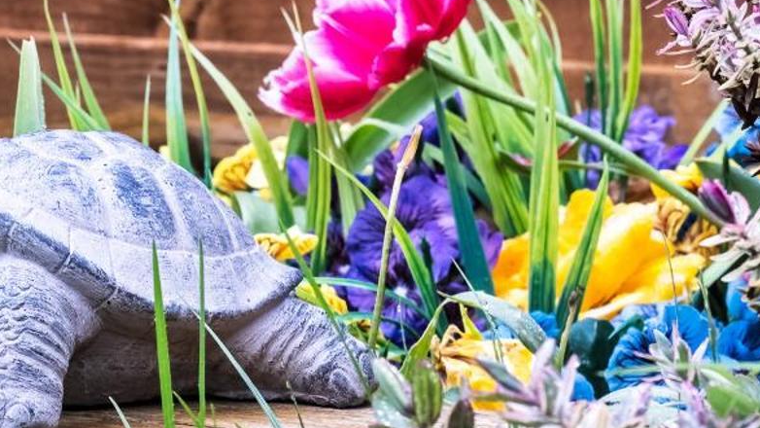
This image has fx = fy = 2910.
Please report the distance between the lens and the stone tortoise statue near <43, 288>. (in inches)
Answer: 48.3 inches
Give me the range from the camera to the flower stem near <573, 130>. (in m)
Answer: 1.205 metres
